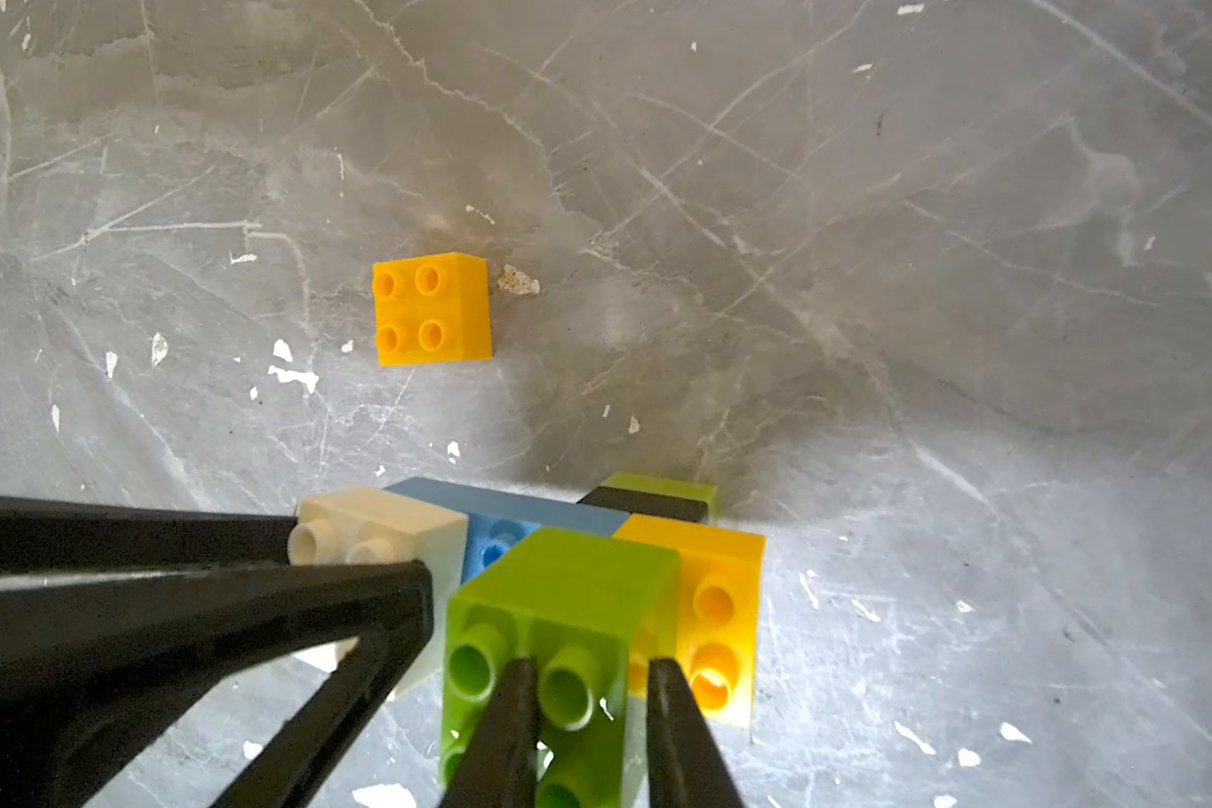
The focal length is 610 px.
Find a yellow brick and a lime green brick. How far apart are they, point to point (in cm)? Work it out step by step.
Yellow brick: at (432, 292), depth: about 17.5 cm
Lime green brick: at (632, 482), depth: about 17.1 cm
Difference in the image plane: about 7.6 cm
Depth difference = 17.5 - 17.1 = 0.4 cm
Total distance = sqrt(difference in the image plane^2 + depth difference^2) = sqrt(7.6^2 + 0.4^2) = 7.6 cm
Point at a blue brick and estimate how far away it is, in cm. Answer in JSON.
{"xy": [505, 516], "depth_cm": 13.6}
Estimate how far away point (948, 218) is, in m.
0.152
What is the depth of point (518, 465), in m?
0.189
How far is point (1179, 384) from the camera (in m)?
0.139
